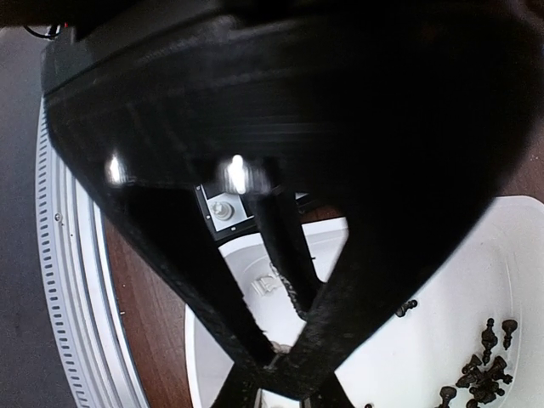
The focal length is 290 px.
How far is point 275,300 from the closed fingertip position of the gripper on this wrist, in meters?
0.184

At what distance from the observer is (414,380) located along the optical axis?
242 mm

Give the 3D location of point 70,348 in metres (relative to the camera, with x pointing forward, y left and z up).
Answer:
(0.277, 0.270, -0.193)

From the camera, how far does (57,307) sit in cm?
28.7

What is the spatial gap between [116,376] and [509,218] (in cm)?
46.7

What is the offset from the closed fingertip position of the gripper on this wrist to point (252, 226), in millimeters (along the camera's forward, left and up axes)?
(180, 25, 31)

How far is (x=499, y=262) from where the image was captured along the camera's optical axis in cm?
25.3

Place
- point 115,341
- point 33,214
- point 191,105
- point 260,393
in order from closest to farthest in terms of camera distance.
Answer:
point 191,105
point 260,393
point 115,341
point 33,214

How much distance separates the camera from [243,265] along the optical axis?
0.825ft

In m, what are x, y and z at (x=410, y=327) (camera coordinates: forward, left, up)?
(0.254, -0.136, -0.128)

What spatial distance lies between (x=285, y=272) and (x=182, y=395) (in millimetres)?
287

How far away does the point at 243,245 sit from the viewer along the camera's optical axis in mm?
206

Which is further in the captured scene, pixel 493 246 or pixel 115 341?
pixel 115 341

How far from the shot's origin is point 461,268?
0.258 m

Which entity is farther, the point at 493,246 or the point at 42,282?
the point at 42,282

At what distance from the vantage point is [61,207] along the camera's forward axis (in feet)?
1.012

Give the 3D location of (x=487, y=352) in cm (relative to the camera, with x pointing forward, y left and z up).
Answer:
(23.1, -23.4, -16.7)

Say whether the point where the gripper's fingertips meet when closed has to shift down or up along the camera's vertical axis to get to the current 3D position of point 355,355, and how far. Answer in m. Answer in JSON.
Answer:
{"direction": "down", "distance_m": 0.100}

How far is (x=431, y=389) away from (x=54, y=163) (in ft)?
1.815

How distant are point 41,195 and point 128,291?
20.2 centimetres

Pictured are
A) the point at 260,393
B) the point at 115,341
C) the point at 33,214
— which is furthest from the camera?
the point at 33,214

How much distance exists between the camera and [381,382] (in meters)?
0.246

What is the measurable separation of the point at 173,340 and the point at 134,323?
5.2 cm

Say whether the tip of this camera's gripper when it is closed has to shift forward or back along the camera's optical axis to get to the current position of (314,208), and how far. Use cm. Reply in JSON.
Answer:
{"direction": "forward", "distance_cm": 18.7}

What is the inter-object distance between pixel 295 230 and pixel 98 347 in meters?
0.343

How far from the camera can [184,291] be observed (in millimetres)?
54

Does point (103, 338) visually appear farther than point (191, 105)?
Yes
